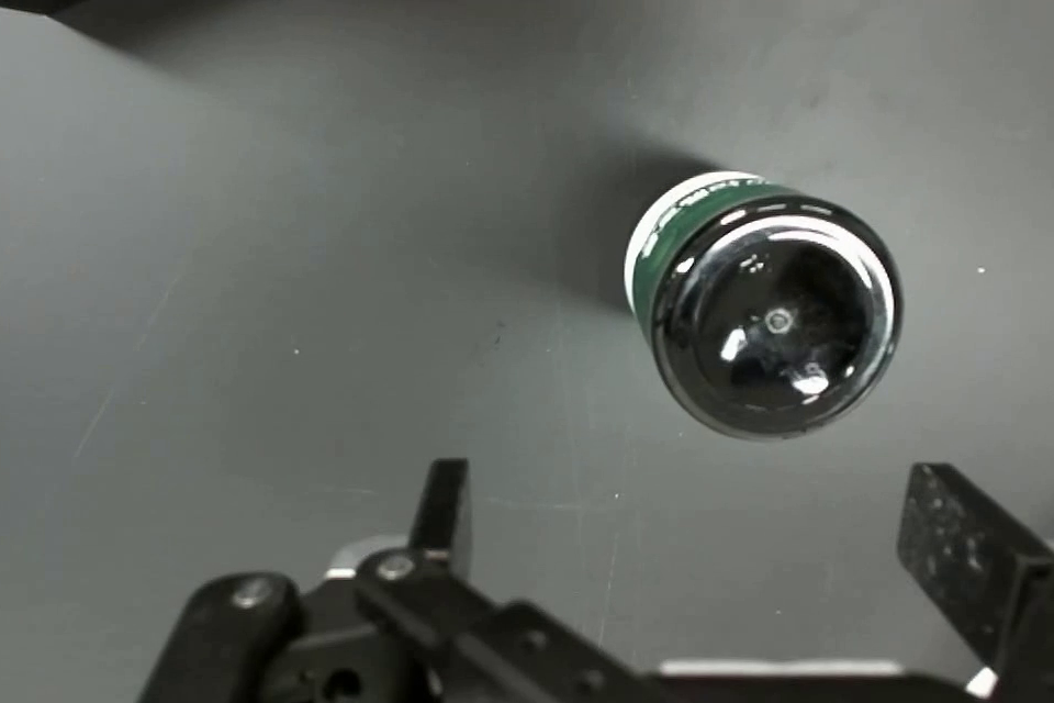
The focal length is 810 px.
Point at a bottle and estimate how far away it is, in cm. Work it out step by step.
Location: (759, 267)
Endpoints: (651, 349), (884, 245)
Apparent size = √((884 − 651)² + (349 − 245)²) = 255 px
Physical size ≈ 6.1 cm
Distance = focal length × physical size ÷ apparent size = 810 × 6.1 ÷ 255 = 19.4 cm
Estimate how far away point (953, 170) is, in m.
0.30
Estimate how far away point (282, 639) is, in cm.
10.2
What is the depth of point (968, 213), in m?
0.31
